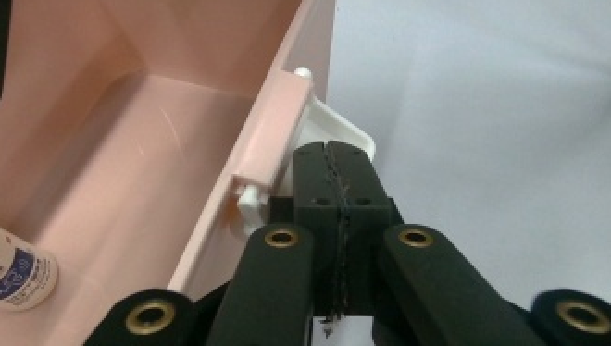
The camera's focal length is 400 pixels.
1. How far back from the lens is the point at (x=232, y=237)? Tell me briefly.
Around 9.1 cm.
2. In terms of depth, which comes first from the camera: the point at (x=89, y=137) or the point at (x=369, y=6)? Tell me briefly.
Going with the point at (x=89, y=137).
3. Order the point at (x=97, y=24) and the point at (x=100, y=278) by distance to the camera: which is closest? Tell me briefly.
The point at (x=100, y=278) is closest.
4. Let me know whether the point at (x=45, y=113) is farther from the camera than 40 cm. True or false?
False.
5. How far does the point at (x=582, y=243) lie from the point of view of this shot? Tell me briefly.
21.4 cm from the camera.
